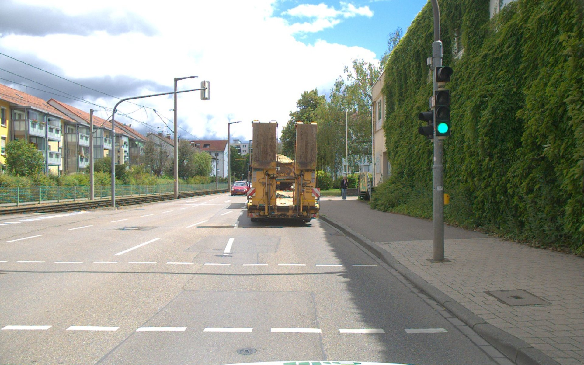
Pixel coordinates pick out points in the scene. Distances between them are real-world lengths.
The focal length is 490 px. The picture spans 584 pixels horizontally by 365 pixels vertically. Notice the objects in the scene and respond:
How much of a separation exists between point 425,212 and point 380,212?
4236mm

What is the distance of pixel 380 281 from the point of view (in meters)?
7.97

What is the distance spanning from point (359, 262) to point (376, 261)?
0.35 meters

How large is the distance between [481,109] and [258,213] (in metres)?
7.82

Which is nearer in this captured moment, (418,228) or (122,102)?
(418,228)

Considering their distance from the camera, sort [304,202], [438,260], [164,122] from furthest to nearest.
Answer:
[164,122] → [304,202] → [438,260]

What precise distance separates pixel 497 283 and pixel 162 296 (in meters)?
4.76

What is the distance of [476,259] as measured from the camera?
361 inches

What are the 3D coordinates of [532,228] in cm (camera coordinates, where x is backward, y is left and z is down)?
(-1097, -526, 105)

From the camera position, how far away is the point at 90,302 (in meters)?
6.27

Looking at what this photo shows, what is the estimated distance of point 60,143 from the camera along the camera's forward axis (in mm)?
54766

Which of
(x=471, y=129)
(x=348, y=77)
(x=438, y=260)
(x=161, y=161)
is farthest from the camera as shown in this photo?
(x=161, y=161)

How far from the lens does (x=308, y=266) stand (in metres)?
9.28

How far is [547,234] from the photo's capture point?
10243 millimetres

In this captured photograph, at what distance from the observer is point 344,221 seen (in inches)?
727

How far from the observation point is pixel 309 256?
10.6 metres

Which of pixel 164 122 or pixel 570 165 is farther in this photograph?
pixel 164 122

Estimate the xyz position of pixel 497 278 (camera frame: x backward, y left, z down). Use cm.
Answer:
(-748, -305, 143)

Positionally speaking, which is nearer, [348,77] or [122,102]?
[122,102]

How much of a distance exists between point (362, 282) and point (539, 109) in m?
5.70

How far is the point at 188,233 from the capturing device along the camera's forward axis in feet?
48.7

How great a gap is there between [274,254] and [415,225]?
634cm

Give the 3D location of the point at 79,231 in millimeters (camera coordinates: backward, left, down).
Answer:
(-15393, 6812, 1538)
